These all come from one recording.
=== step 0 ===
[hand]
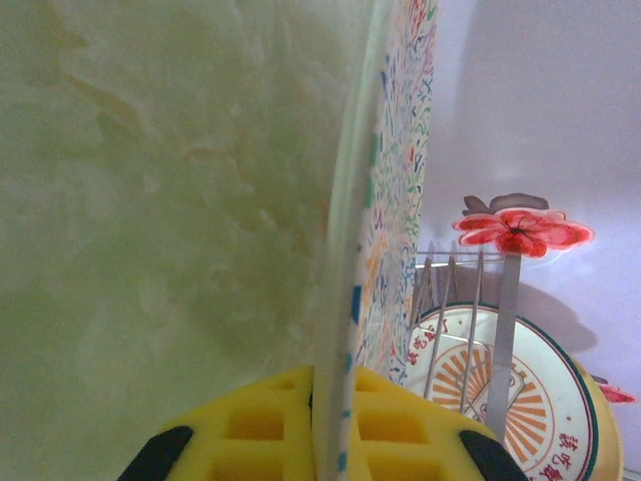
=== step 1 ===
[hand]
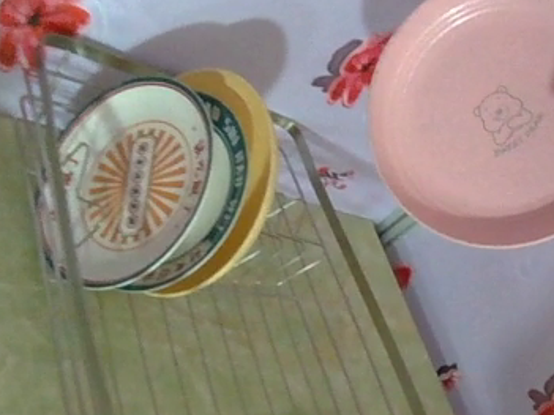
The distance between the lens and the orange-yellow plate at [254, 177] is 0.489 m.
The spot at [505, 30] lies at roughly 0.455 m from the camera.
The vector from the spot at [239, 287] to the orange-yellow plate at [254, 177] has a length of 0.219 m.
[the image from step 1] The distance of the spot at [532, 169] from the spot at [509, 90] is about 0.062 m.
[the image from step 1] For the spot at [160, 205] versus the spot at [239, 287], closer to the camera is the spot at [160, 205].
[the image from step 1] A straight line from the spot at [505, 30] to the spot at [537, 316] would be 0.472 m long.
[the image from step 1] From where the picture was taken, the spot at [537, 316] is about 0.793 m away.
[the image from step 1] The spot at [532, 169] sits 0.452 m from the camera.
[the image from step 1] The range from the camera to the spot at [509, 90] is 0.459 m.
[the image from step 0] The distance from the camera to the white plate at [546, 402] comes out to 0.352 m.
